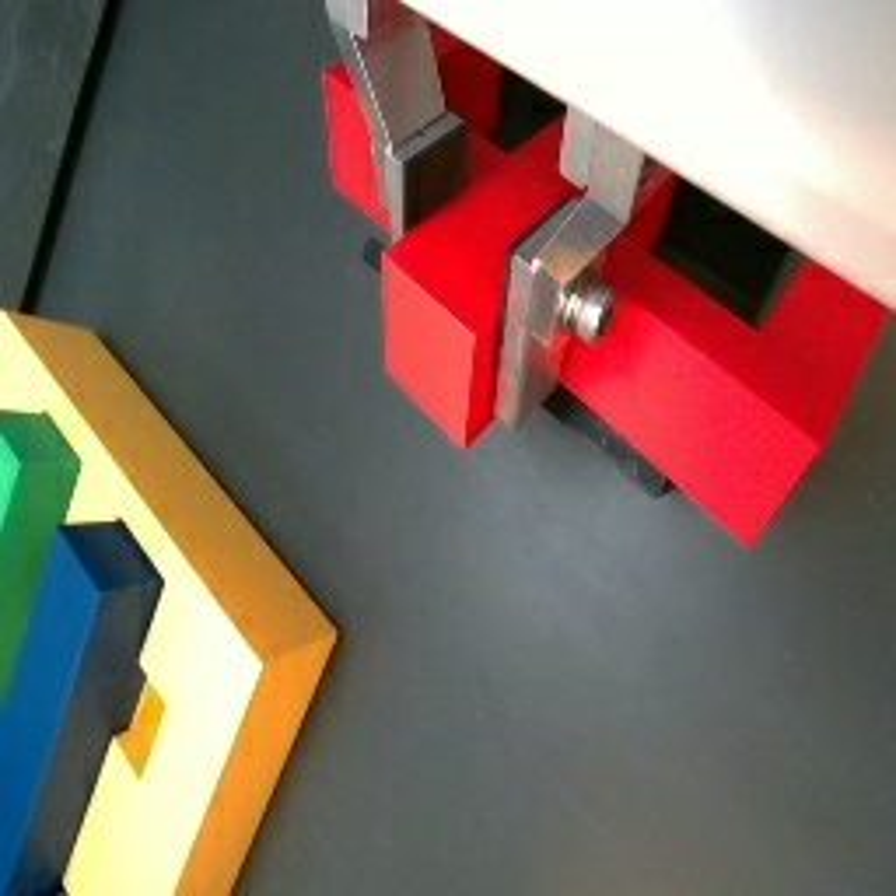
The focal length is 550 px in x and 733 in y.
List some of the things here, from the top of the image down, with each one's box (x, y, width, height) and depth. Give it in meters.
1. yellow puzzle board: [0, 315, 336, 581]; 0.219 m
2. blue block: [0, 522, 161, 374]; 0.224 m

